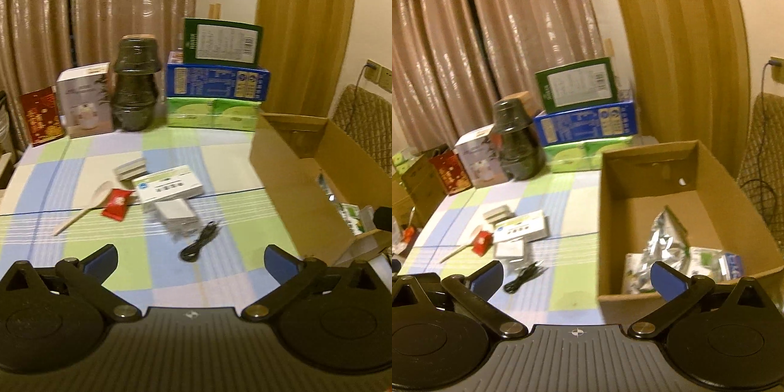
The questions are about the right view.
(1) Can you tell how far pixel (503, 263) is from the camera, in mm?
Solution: around 432 millimeters
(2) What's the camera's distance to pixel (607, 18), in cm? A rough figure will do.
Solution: around 83 centimeters
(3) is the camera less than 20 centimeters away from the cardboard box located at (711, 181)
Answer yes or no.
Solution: no
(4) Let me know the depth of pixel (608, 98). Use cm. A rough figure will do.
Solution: around 54 centimeters
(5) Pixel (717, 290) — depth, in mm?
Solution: around 74 millimeters
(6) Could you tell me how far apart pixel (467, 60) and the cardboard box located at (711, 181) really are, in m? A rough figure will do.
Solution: around 1.67 meters
